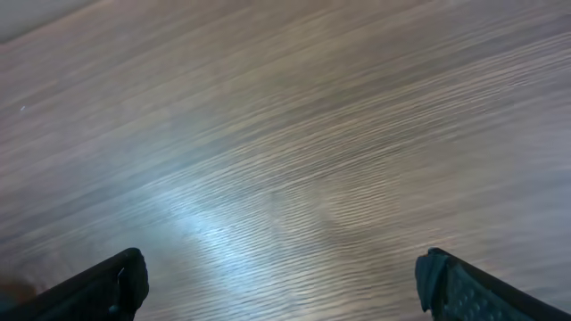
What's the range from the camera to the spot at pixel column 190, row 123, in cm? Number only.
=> 25.9
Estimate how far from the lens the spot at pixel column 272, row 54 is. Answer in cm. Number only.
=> 25.8
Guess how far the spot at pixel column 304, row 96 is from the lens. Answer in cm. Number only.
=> 23.9
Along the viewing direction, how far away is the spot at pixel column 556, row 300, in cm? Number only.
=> 16.5
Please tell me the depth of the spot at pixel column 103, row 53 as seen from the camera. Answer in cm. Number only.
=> 31.1
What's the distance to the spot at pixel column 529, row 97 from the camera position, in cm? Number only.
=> 19.8
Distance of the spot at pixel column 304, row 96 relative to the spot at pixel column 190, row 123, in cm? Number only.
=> 10.4
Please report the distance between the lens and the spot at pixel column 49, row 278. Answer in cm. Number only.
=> 24.9
